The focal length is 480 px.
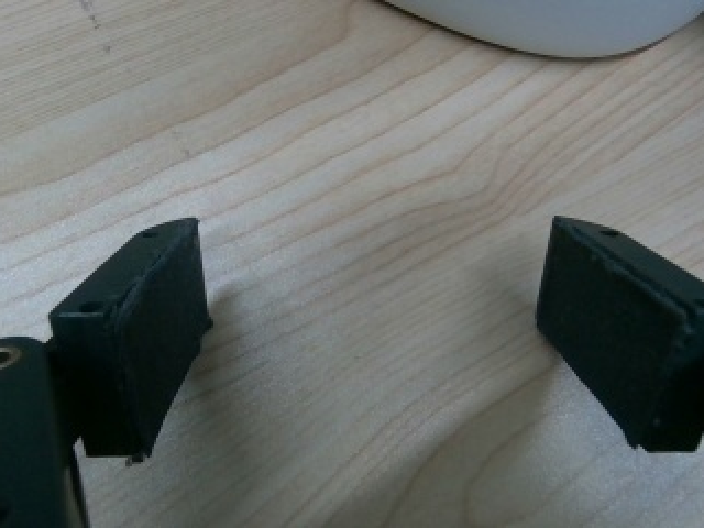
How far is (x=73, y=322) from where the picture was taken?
0.06m

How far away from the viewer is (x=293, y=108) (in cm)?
12.6

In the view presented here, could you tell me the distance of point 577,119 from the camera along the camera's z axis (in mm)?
127

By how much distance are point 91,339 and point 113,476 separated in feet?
0.14

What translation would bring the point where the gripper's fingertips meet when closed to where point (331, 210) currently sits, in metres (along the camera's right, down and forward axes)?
(-0.012, -0.015, 0.002)

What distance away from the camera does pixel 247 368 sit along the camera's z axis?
0.10 meters

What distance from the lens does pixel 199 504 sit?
0.09 metres

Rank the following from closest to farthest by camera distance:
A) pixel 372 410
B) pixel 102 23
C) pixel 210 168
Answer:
pixel 372 410
pixel 210 168
pixel 102 23

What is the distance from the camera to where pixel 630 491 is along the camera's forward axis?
89 mm

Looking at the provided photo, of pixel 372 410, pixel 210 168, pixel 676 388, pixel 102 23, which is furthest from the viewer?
pixel 102 23

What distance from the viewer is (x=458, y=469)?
0.295 ft

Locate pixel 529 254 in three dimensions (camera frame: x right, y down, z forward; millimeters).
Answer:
(40, -2, 110)

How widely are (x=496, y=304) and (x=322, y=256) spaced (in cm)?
4.0

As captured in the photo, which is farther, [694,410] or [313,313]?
[313,313]

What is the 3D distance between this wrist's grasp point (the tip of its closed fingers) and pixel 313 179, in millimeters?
29

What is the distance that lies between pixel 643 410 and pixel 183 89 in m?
0.13

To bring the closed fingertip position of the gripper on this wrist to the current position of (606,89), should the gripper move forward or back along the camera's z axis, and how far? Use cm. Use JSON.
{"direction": "forward", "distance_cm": 2.1}

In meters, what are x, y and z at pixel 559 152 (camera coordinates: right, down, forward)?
(0.053, -0.028, 0.123)

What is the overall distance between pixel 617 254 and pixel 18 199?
128 mm

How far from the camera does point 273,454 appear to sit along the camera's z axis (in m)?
0.09

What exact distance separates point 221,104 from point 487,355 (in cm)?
9.2

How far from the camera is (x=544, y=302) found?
9.8 cm

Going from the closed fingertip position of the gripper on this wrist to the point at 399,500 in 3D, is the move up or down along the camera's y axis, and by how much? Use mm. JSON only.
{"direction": "down", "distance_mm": 41}

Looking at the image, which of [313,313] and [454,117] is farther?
[454,117]

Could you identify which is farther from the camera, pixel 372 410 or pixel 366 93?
pixel 366 93

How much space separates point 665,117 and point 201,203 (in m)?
0.12

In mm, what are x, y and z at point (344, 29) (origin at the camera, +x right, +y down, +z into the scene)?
(-2, -69, 139)
